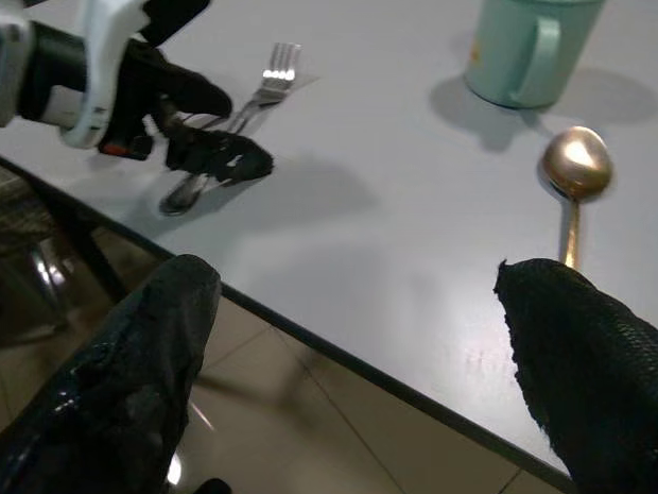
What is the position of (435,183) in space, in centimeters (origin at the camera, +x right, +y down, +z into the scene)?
(6.7, -4.0, 26.9)

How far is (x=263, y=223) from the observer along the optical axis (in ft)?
0.86

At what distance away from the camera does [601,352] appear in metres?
0.07

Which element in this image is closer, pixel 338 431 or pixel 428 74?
pixel 428 74

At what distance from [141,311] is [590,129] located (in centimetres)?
32.1

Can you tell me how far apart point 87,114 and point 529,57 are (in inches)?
10.72

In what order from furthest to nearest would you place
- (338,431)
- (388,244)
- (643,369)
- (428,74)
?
1. (338,431)
2. (428,74)
3. (388,244)
4. (643,369)

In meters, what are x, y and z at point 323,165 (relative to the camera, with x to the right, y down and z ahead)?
(-0.004, -0.054, 0.286)

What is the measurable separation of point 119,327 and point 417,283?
0.19 m

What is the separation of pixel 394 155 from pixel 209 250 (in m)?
0.13

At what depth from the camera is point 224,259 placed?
248mm

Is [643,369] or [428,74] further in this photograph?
[428,74]

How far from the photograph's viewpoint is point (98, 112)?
0.21 m

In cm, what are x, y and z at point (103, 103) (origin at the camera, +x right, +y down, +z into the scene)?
(-11.0, -7.0, 20.7)

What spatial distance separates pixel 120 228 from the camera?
0.27 m

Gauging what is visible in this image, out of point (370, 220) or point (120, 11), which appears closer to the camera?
point (120, 11)

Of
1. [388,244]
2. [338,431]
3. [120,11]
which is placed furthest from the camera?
[338,431]

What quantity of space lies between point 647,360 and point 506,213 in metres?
0.20

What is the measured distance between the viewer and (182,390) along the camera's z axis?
0.07m

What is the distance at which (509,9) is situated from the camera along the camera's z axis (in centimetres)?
27.0

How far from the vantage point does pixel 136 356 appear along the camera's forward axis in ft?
0.21

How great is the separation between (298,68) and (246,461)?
2.411ft

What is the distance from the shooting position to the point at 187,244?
255 mm
